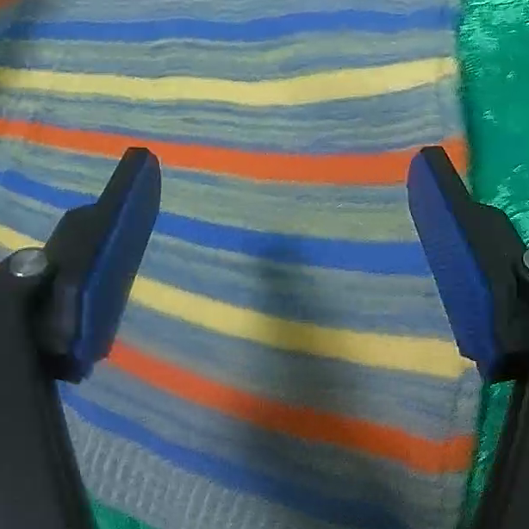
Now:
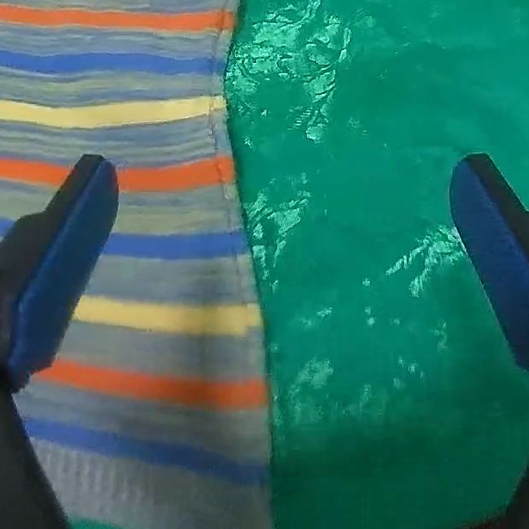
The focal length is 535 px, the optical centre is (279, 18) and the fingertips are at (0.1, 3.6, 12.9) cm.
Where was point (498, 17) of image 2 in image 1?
out of view
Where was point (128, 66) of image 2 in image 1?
[341, 26]
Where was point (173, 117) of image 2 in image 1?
[394, 87]
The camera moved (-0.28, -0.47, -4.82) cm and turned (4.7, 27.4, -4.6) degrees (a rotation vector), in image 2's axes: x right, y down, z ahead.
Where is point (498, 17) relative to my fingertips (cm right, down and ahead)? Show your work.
Same point in image 1: out of view, so can't triangulate
Estimated depth ≈ 23.9 cm
Right of the camera ≈ 10.4 cm
Down from the camera ≈ 0.0 cm
From the fingertips = (right, down, depth) - fingertips = (10.4, 0.0, 23.9) - (0.1, 3.6, 12.9) = (10.3, -3.6, 11.0) cm
Is that point where the fingertips would close? no
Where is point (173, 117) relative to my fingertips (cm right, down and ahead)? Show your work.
Same point in image 1: (394, 87)
Lens distortion: too large to triangulate
Estimated depth ≈ 20.7 cm
Right of the camera = (x - centre x) · depth / focal length = (173 - 279) · 20.7 / 535 = -4.1 cm
Down from the camera = (y - centre y) · depth / focal length = (117 - 18) · 20.7 / 535 = 3.8 cm
From the fingertips = (right, down, depth) - fingertips = (-4.1, 3.8, 20.7) - (0.1, 3.6, 12.9) = (-4.2, 0.2, 7.8) cm
Is that point where the fingertips would close? no
